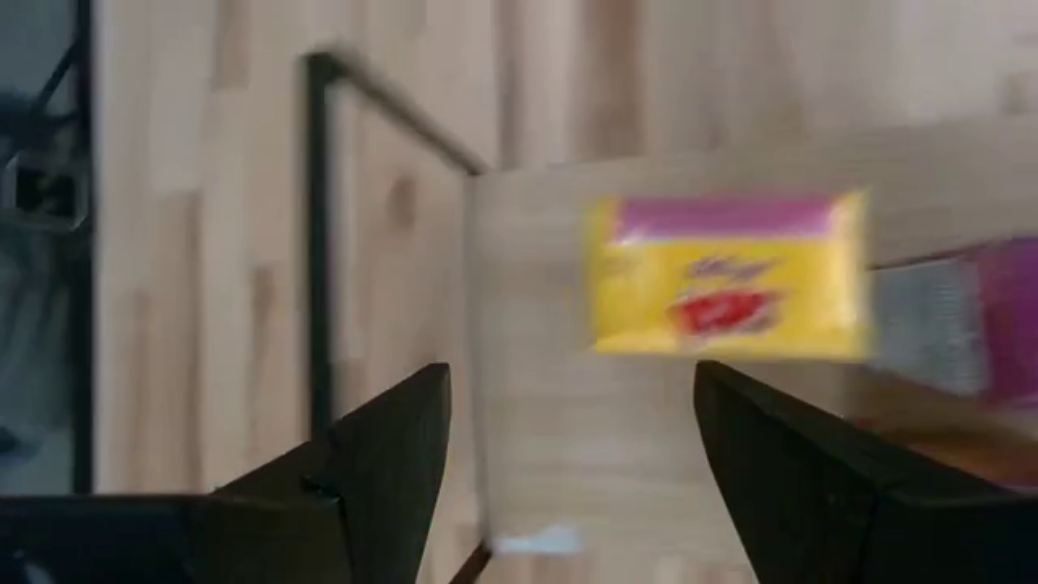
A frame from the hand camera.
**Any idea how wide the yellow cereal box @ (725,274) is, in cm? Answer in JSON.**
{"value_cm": 4.0}

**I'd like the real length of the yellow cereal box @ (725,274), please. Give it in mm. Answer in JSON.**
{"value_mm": 68}

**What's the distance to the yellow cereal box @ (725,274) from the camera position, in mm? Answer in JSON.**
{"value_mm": 132}

